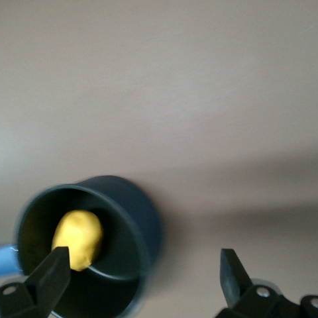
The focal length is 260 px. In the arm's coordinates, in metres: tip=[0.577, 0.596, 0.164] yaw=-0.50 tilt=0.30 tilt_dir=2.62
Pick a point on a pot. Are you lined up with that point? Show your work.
Pot: pixel (144, 225)
Where the gripper would land: (194, 192)
Gap right in the picture ≈ -0.044 m
Gap up in the picture ≈ -0.024 m
Picture right, in the arm's axes = (cos(yaw), sin(yaw)) = (cos(-0.50), sin(-0.50)) = (0.878, -0.479)
Picture up, in the arm's axes = (-sin(yaw), cos(yaw)) = (0.479, 0.878)
Move = gap right · picture right + gap up · picture up = -0.044 · (0.878, -0.479) + (-0.024) · (0.479, 0.878) = (-0.050, 0.000) m
Goal = tip + move = (0.577, 0.596) + (-0.050, 0.000) = (0.527, 0.596) m
Distance to move = √((-0.050)² + 0.000²) = 0.050 m
Lined up (within 0.02 m)? 0.050 ≥ 0.02, so no
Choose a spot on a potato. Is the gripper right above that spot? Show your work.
Potato: pixel (78, 238)
Where the gripper would land: (194, 192)
Gap right in the picture ≈ -0.129 m
Gap up in the picture ≈ -0.049 m
Picture right, in the arm's axes = (cos(yaw), sin(yaw)) = (cos(-0.50), sin(-0.50)) = (0.878, -0.479)
Picture up, in the arm's axes = (-sin(yaw), cos(yaw)) = (0.479, 0.878)
Move = gap right · picture right + gap up · picture up = -0.129 · (0.878, -0.479) + (-0.049) · (0.479, 0.878) = (-0.137, 0.019) m
Goal = tip + move = (0.577, 0.596) + (-0.137, 0.019) = (0.440, 0.615) m
Distance to move = √((-0.137)² + 0.019²) = 0.138 m
Lined up (within 0.02 m)? 0.138 ≥ 0.02, so no
